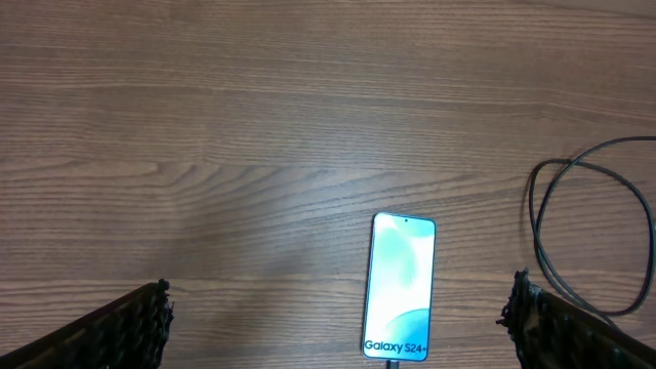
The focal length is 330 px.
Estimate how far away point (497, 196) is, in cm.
41.9
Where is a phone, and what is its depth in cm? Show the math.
Position in the image: (404, 236)
Edge pixels: (368, 285), (432, 289)
Apparent size = sqrt((432 - 368)^2 + (289 - 285)^2) = 64 px
Real size ≈ 7.5 cm
Depth = focal length * real size / apparent size = 330 * 7.5 / 64 = 38.7 cm
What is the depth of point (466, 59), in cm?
44.4
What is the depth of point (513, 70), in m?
0.453
